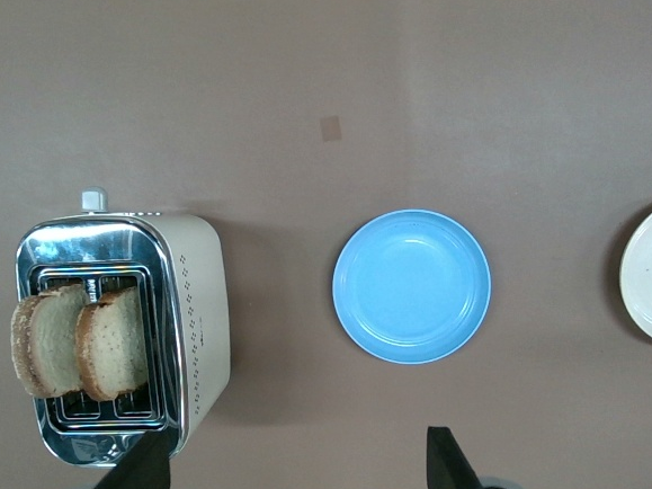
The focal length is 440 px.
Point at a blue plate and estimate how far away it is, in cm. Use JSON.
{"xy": [413, 285], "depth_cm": 56.6}
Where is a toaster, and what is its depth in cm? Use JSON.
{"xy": [195, 323], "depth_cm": 44.9}
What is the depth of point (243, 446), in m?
0.616
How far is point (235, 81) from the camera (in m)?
0.547
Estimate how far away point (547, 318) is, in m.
0.573
